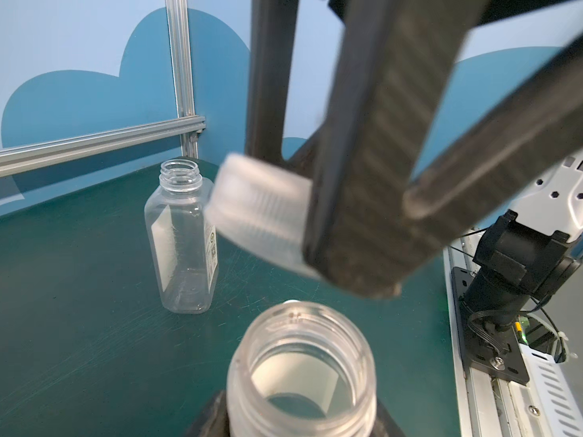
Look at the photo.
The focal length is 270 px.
Query: Tell me if the bottle at (179, 230) is further right than the fingers. Answer yes or no.
Result: no
Query: Moving forward 10 cm along where it's aimed, does the hand stay short of the bottle at (179, 230)? Answer yes or no.
Result: yes
